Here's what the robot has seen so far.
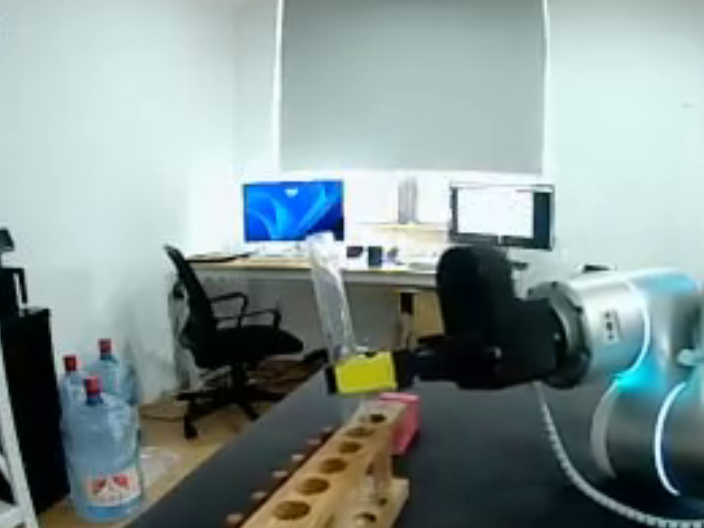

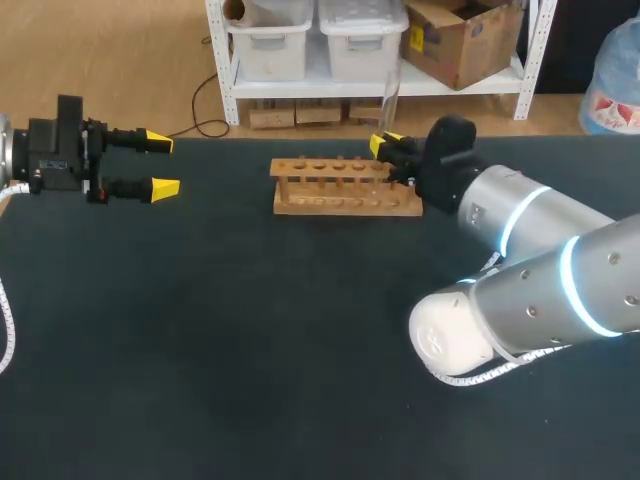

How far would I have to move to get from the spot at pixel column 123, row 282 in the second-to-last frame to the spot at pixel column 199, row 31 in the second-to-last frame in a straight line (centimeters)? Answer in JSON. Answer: {"value_cm": 153}
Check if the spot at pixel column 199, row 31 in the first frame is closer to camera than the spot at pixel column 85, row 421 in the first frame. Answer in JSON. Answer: {"value": false}
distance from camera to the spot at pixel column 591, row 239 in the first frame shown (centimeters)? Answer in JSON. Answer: {"value_cm": 282}
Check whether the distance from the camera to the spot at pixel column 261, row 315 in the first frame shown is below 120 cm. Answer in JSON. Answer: {"value": false}
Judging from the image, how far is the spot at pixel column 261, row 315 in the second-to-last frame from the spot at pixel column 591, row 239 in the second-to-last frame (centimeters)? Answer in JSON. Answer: {"value_cm": 175}
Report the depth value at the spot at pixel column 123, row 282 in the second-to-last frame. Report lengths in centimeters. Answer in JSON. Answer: {"value_cm": 262}
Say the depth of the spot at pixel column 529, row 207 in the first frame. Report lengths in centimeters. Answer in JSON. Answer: {"value_cm": 272}
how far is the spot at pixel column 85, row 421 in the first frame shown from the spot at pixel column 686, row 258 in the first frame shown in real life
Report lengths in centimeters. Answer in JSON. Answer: {"value_cm": 284}
